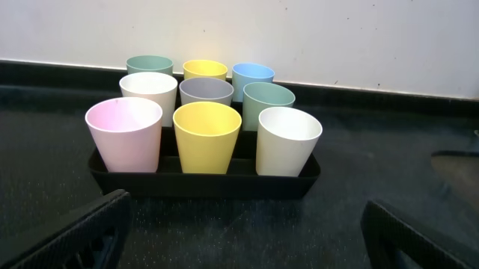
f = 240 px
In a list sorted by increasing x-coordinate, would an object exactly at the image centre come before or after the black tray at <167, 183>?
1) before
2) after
2
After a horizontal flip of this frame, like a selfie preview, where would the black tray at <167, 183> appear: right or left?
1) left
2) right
2
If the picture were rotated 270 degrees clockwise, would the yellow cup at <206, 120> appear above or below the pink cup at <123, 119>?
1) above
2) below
1
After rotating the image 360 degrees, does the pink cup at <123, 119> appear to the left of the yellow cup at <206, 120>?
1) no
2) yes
2
